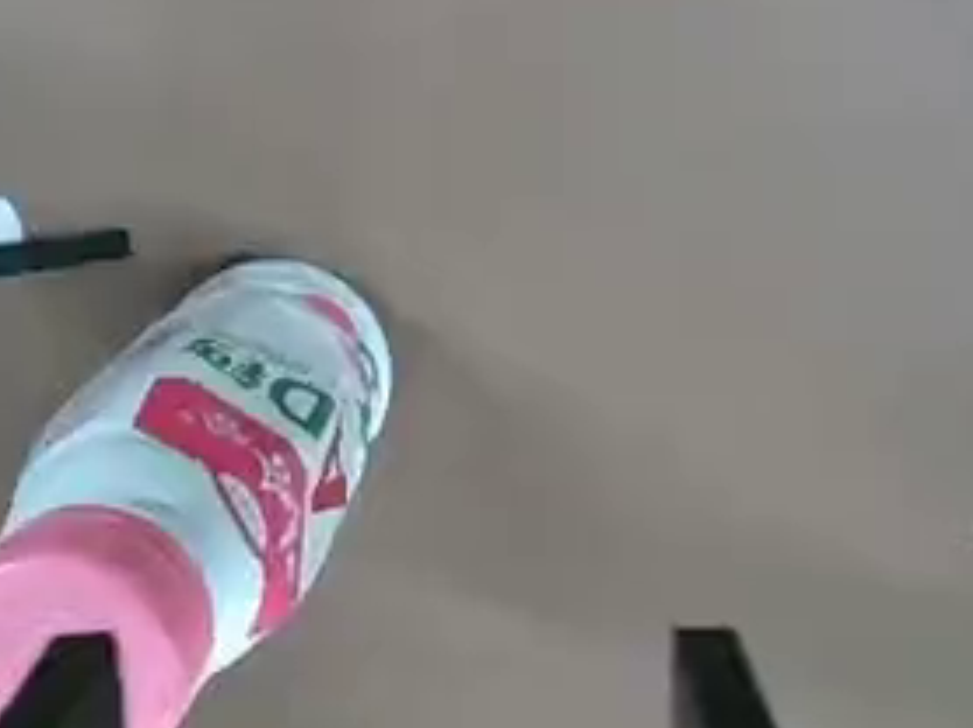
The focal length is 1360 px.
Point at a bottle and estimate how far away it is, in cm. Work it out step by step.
Position in the image: (183, 495)
Opposite edges: (35, 447), (297, 602)
Apparent size = sqrt((297 - 35)^2 + (602 - 447)^2) = 304 px
Physical size ≈ 5.4 cm
Distance from the camera = focal length * physical size / apparent size = 1360 * 5.4 / 304 = 24.2 cm
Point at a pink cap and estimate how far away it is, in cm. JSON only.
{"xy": [75, 572], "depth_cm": 19.6}
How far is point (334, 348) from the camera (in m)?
0.315
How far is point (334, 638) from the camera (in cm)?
40.6
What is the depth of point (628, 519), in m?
0.400
